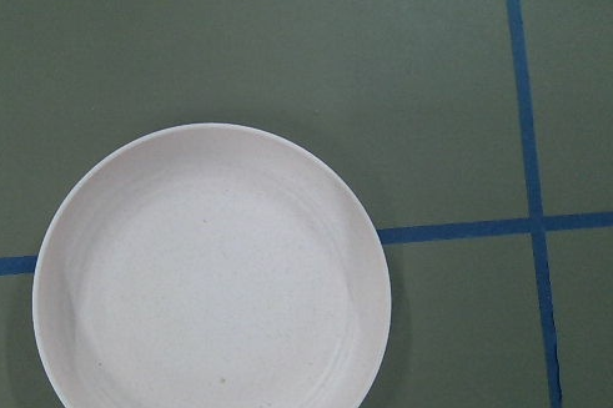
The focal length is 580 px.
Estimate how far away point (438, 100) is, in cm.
37.8
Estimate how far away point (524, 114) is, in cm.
38.6
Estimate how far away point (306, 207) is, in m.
0.353
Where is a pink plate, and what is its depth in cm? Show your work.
Pixel: (210, 303)
Edge pixels: (33, 303), (390, 303)
Size in the image = 390 - 33 = 357 px
Physical size: about 20.3 cm
Distance = focal length * physical size / size in the image = 580 * 20.3 / 357 = 33.0 cm
